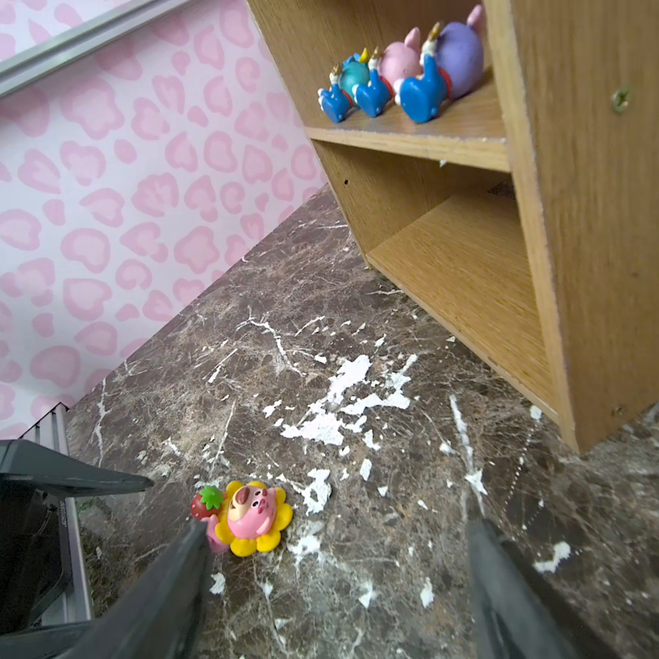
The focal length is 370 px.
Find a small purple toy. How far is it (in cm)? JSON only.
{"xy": [452, 51], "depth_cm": 16.8}
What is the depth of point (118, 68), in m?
0.62
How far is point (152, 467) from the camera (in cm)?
39.4
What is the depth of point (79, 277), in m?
0.64
